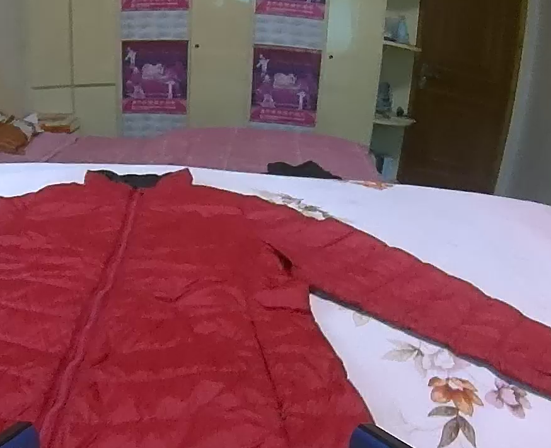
In this image, the depth of the bed at column 479, row 255 is roughly 0.60 m.
The distance separating the point at column 249, row 84 and the bed at column 479, row 255 is roughly 2.29 m.
The camera is separated from the point at column 150, row 103 by 2.71 m.
Comparing the point at column 333, row 445 with the point at column 314, row 17, the object at greater depth is the point at column 314, row 17.
In this image, the depth of the point at column 514, row 175 is roughly 3.33 m.
In this photo, of the point at column 285, row 79 and the point at column 361, row 406, the more distant one is the point at column 285, row 79.
The picture puts the point at column 249, row 84 at a depth of 2.69 m.
The distance of the point at column 314, row 17 from the point at column 333, row 445 is about 2.64 m.
